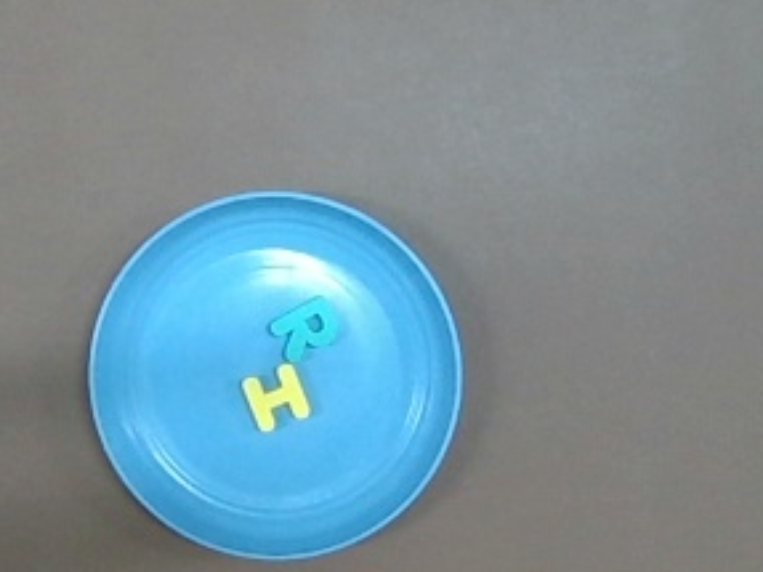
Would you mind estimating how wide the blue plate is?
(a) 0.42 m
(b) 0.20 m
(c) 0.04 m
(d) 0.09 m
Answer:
(b) 0.20 m
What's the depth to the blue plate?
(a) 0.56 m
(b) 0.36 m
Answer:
(a) 0.56 m
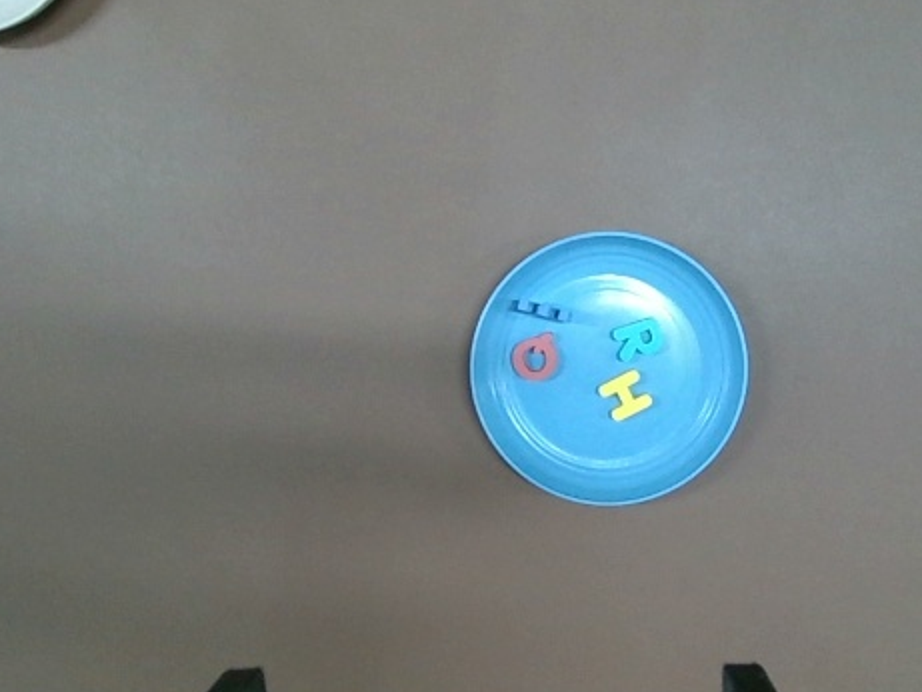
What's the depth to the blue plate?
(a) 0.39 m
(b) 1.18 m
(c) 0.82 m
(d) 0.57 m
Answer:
(d) 0.57 m
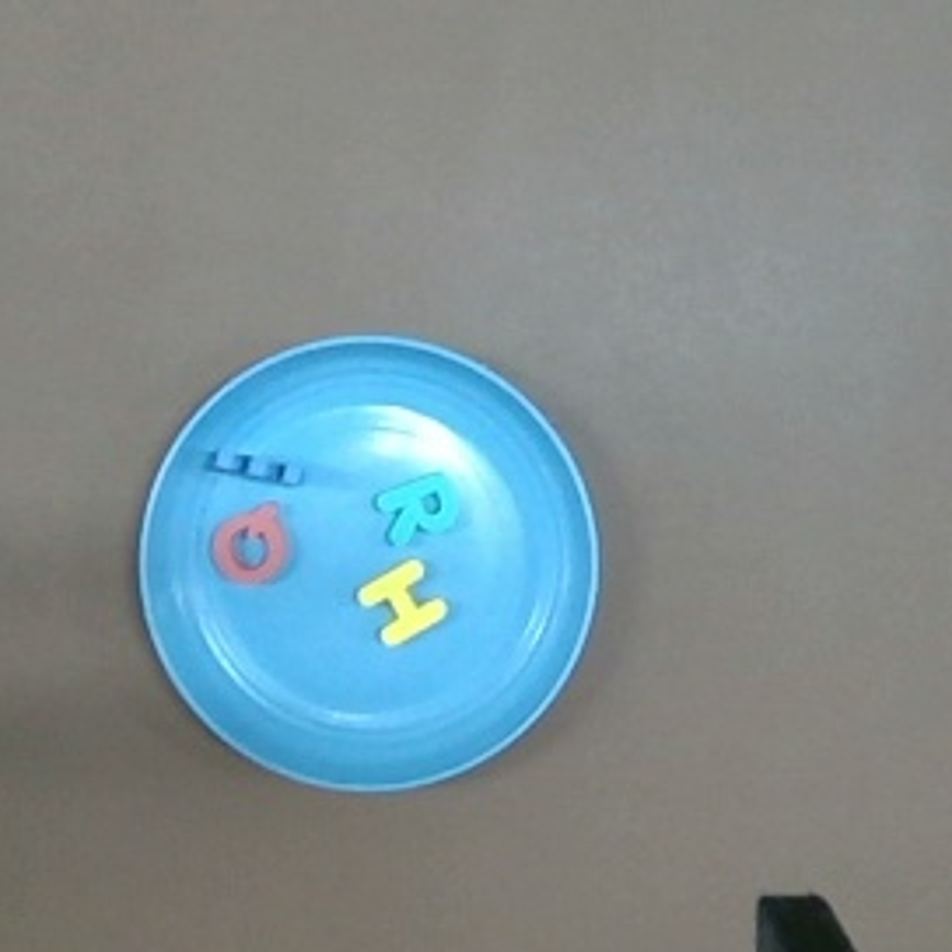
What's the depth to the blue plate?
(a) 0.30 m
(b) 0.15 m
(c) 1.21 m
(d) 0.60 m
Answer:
(d) 0.60 m
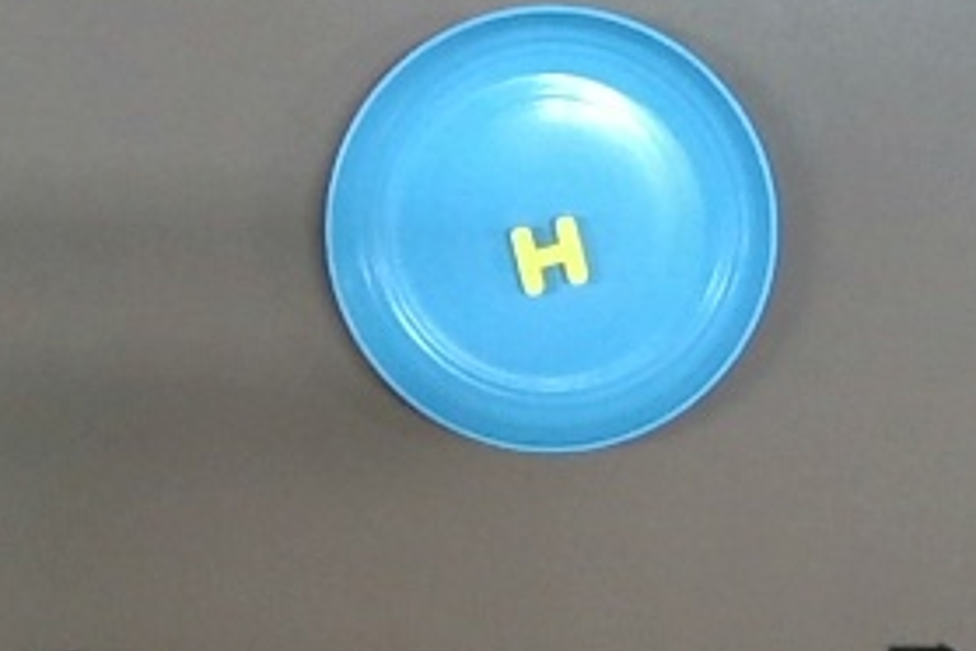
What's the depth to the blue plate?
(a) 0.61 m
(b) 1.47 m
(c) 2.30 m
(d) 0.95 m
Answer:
(a) 0.61 m
